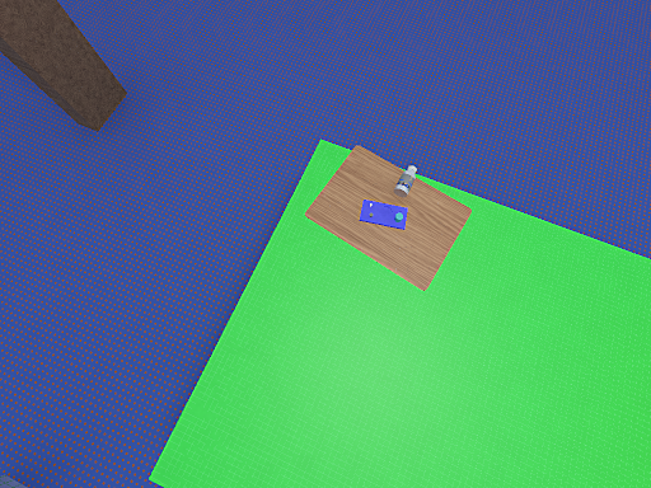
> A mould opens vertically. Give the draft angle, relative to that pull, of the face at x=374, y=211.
88°.
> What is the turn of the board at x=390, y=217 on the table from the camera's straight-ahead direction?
78°.
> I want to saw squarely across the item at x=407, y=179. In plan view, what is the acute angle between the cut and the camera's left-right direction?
27°.
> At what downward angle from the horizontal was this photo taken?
72°.
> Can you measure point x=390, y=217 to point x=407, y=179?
136 mm.
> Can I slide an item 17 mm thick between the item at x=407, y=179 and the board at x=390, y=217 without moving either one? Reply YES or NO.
YES.
